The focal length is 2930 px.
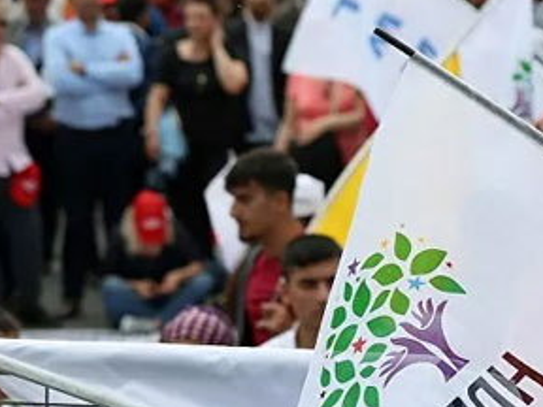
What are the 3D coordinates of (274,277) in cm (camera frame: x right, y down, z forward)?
(1, 23, 913)

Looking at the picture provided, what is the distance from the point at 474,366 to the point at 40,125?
1251 centimetres

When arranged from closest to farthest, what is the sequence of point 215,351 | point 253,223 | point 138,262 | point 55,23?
point 215,351
point 253,223
point 138,262
point 55,23

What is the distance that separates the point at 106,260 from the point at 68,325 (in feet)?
1.84

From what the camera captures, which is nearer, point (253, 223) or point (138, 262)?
point (253, 223)

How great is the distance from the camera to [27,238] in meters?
15.8

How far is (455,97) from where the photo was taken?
4.23 metres

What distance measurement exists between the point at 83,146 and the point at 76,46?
1.88ft

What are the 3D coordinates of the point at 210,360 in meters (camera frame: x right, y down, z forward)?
(-0.10, 0.25, 4.59)

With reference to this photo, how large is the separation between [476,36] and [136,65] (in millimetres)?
5879

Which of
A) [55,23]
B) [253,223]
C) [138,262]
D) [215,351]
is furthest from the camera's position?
[55,23]

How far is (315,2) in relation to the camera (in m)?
12.1

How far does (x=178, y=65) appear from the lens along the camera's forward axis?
50.8 ft

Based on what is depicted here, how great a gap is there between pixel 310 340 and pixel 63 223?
1074cm

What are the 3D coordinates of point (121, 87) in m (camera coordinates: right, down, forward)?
(-0.81, -0.63, 15.98)

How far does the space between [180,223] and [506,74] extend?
212 inches

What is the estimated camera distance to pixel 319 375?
4.24 meters

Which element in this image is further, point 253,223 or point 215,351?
point 253,223

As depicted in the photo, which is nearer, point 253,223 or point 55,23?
point 253,223

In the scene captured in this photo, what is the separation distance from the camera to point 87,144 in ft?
52.9

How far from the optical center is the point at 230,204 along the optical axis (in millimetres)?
10060

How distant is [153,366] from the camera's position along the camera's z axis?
463cm

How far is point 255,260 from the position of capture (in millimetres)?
9250
